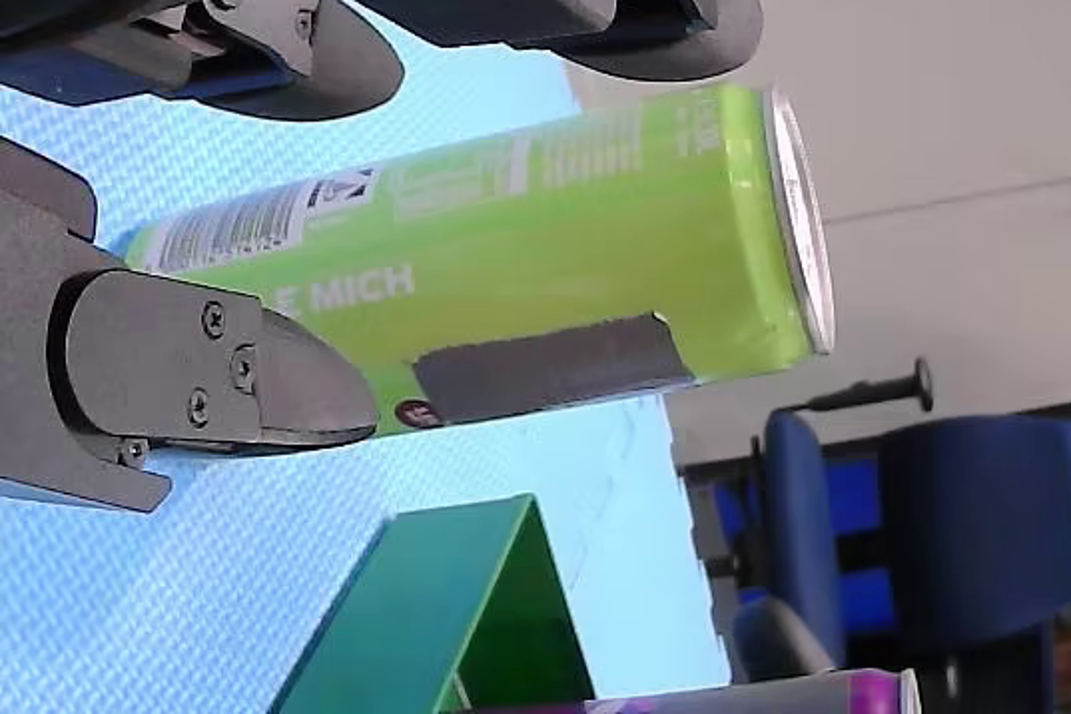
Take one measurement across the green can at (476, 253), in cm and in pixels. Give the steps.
Physical size ≈ 5.2 cm
Edge pixels: (456, 146), (506, 413)
Size in the image = sqrt((506 - 456)^2 + (413 - 146)^2) = 272 px
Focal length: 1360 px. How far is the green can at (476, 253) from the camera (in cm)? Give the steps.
Distance = focal length * physical size / size in the image = 1360 * 5.2 / 272 = 26.0 cm
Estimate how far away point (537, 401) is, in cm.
26.1
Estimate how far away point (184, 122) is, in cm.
31.8
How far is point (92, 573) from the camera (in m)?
0.252
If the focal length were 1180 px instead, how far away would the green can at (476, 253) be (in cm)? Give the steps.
Distance = focal length * physical size / size in the image = 1180 * 5.2 / 272 = 22.6 cm
